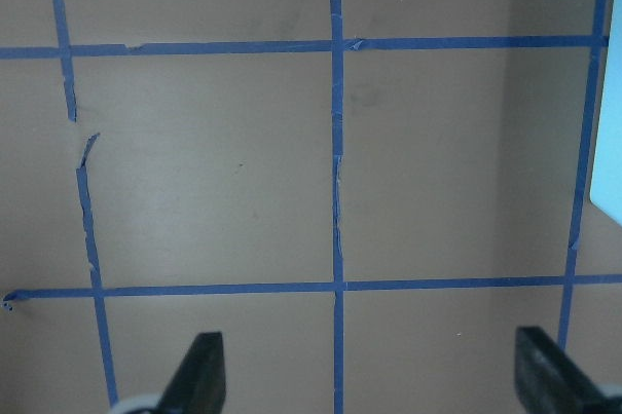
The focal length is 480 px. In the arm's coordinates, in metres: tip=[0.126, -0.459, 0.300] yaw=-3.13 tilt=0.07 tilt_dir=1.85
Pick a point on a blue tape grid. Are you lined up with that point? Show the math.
Blue tape grid: at (65, 51)
Spot straight below the gripper: (338, 172)
Offset right in the picture ≈ -0.245 m
Offset up in the picture ≈ 0.121 m
Picture right, in the arm's axes = (cos(yaw), sin(yaw)) = (cos(-3.13), sin(-3.13)) = (-1.000, -0.012)
Picture up, in the arm's axes = (-sin(yaw), cos(yaw)) = (0.012, -1.000)
Move = offset right × picture right + offset up × picture up = -0.245 × (-1.000, -0.012) + 0.121 × (0.012, -1.000) = (0.246, -0.118) m
New position = tip + move = (0.126, -0.459) + (0.246, -0.118) = (0.372, -0.577) m
Length of the move = √(0.246² + (-0.118)²) = 0.273 m
Lined up (within 0.02 m)? 0.273 ≥ 0.02, so no
